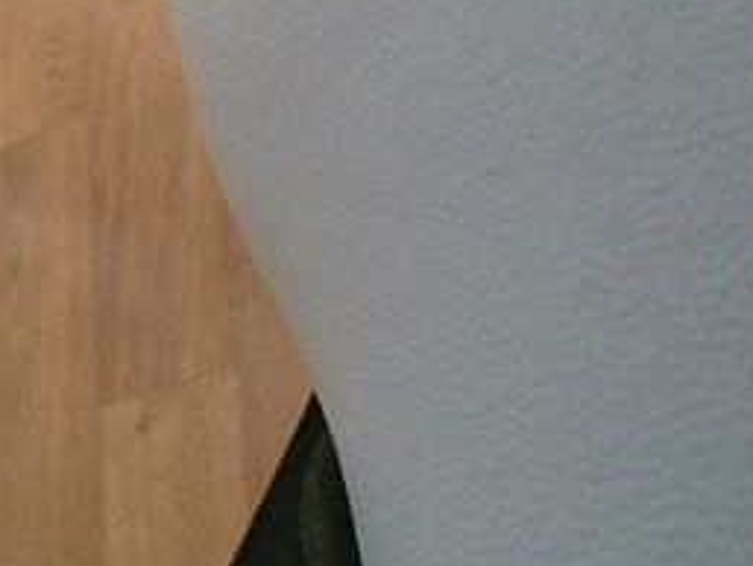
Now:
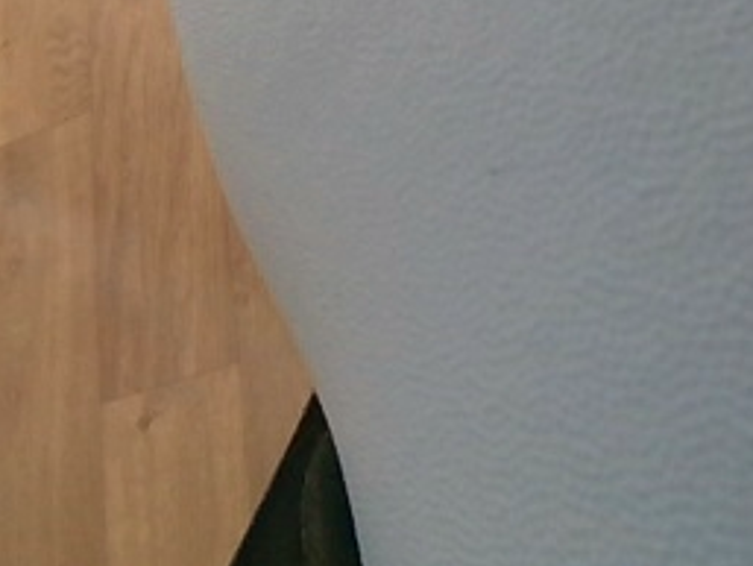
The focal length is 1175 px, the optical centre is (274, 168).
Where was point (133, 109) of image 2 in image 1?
[131, 112]
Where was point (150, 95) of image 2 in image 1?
[149, 98]
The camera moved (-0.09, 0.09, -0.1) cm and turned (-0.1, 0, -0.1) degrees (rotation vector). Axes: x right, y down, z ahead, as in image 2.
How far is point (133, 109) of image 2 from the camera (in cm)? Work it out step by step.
Match in image 1: (131, 112)
Lens distortion: small
With the camera's turn undone = (131, 112) rotated by (0.1, 0, 0.1) degrees = (131, 110)
Disparity in x = 131 - 133 = -2 px, too small to triangulate
Depth ≈ 86.3 cm
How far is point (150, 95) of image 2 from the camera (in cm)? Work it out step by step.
Match in image 1: (149, 98)
Lens distortion: small
With the camera's turn undone = (149, 98) rotated by (0.1, 0, 0.1) degrees = (149, 96)
Disparity in x = 149 - 150 = -1 px, too small to triangulate
Depth ≈ 86.0 cm
